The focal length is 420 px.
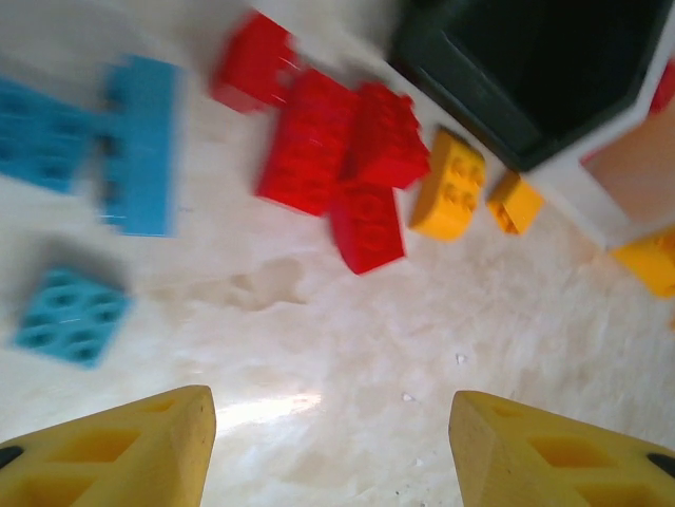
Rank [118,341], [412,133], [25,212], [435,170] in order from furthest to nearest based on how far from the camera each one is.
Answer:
1. [435,170]
2. [412,133]
3. [118,341]
4. [25,212]

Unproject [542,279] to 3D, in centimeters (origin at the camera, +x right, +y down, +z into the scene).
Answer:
(17.0, 1.8, 33.2)

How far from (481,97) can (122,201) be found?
0.180m

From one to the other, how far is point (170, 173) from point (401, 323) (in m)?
0.168

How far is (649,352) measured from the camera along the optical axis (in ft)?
1.469

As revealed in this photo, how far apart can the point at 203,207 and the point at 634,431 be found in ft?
1.727

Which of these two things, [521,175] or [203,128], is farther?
[521,175]

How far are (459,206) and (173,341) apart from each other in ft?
0.571

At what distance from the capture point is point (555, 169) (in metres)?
0.252

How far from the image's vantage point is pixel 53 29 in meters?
0.156

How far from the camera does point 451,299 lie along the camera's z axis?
0.283 meters

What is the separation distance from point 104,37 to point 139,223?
0.259ft

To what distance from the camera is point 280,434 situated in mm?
232

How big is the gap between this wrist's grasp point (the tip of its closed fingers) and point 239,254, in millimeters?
125

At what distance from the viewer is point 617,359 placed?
1.360 feet

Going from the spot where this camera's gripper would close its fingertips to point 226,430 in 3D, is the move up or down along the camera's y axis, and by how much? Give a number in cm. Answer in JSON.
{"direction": "down", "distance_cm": 5.6}

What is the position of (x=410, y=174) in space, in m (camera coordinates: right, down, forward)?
(0.039, -0.040, 0.204)

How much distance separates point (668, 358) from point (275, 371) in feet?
1.612

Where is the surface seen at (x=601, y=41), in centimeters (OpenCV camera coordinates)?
(16.5, -13.1, 24.9)

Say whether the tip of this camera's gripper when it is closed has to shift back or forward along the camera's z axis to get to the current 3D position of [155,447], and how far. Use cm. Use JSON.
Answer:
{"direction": "back", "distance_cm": 2.9}

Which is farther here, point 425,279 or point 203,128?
point 425,279

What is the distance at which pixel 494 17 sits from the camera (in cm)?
26.1

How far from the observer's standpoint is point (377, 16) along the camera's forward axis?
0.731 ft

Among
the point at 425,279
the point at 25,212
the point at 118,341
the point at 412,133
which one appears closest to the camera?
the point at 25,212

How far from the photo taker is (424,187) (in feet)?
0.819

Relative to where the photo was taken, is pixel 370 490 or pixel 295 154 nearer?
pixel 295 154

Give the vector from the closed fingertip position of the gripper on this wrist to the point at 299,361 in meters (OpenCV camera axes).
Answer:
(-0.018, 0.024, 0.137)
